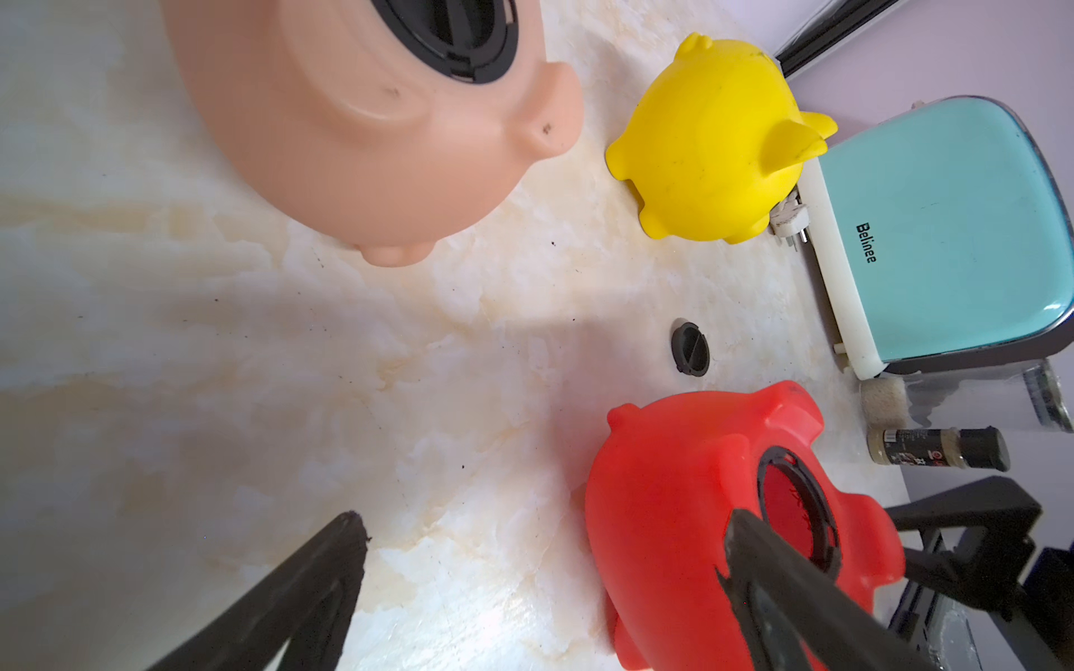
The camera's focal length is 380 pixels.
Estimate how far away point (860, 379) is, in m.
0.445
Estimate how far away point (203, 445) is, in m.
0.115
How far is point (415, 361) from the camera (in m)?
0.159
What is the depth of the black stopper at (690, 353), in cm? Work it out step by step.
Real size ≈ 3.6 cm
Opposite edges: (684, 324), (696, 375)
Size in the image = √((696 - 684)² + (375 - 324)²) = 52 px
Distance from the camera = focal length × real size / size in the image = 380 × 3.6 / 52 = 26.3 cm
